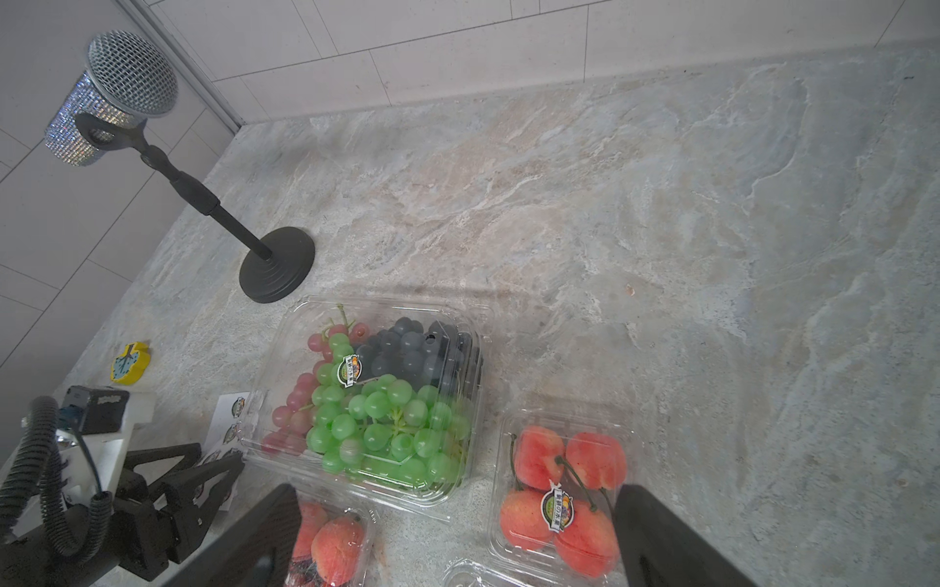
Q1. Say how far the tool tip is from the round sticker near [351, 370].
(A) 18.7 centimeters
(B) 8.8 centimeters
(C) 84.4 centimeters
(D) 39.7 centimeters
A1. (A) 18.7 centimeters

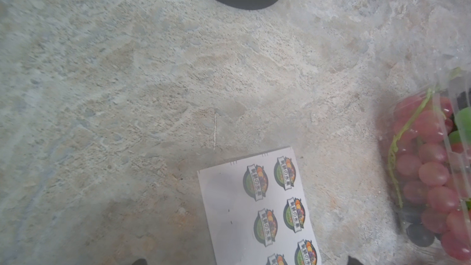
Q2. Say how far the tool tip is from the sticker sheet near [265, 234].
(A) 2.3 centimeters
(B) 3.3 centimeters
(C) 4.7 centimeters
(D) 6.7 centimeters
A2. (C) 4.7 centimeters

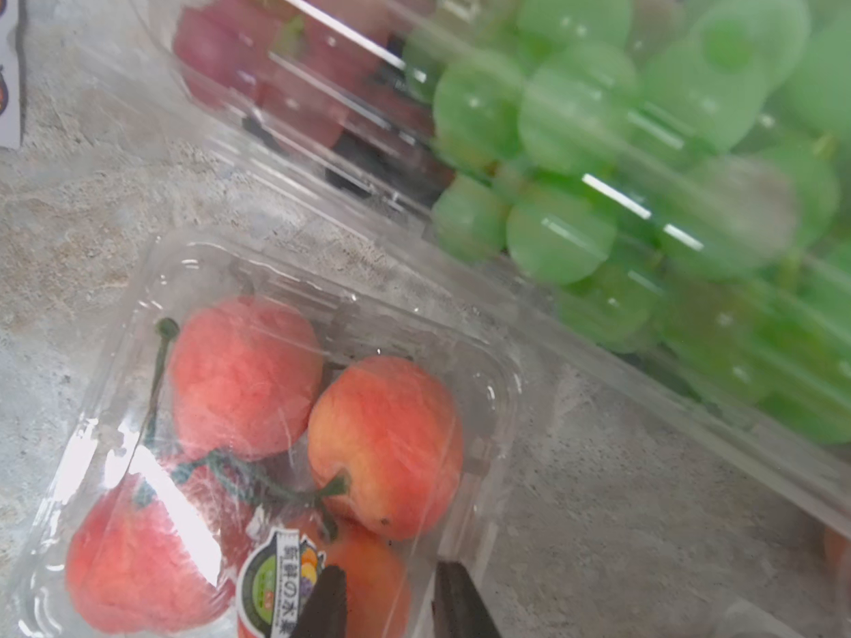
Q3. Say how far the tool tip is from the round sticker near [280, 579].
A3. 3.1 centimeters

